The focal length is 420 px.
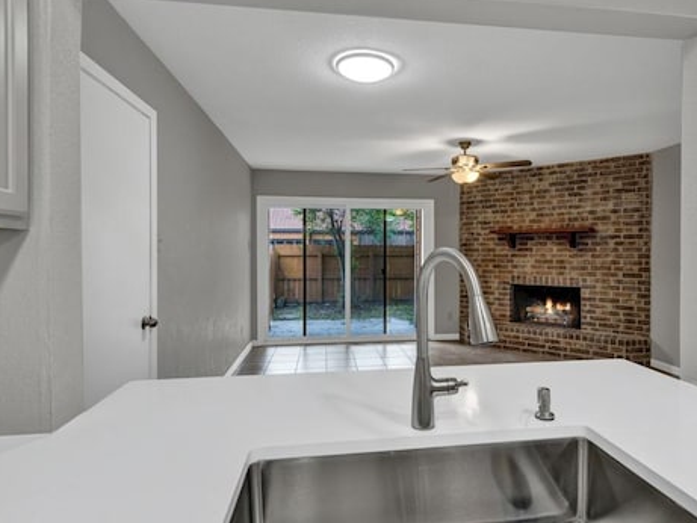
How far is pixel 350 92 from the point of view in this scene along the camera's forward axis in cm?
290

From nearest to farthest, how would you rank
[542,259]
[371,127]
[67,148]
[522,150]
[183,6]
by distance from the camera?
[67,148] < [183,6] < [371,127] < [522,150] < [542,259]

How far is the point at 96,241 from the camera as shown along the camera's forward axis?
183 centimetres

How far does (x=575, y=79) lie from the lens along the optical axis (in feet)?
8.30

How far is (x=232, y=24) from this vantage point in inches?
81.0

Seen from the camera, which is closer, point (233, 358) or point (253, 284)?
point (233, 358)

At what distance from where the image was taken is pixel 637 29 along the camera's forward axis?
1.18m

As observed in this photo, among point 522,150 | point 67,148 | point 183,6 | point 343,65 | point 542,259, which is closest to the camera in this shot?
point 67,148

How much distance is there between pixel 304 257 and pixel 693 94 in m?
5.25

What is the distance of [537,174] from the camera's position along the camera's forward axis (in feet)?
17.5

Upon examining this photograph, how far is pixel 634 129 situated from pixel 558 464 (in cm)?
374

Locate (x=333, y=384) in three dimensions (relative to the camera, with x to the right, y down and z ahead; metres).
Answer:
(-0.04, 0.37, 1.32)

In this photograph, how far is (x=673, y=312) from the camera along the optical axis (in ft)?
13.9

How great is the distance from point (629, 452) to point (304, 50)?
7.47 ft

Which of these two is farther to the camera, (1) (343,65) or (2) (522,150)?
(2) (522,150)

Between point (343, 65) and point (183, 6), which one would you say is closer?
point (183, 6)

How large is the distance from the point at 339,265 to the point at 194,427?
5.13 meters

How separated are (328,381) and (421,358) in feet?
1.53

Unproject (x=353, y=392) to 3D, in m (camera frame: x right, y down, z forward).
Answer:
(0.02, 0.37, 1.25)

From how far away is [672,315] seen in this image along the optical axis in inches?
168

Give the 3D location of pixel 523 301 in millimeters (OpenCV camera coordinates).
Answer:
(2457, 552, 5699)

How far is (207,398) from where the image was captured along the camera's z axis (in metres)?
1.24

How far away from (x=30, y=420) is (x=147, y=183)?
144 centimetres
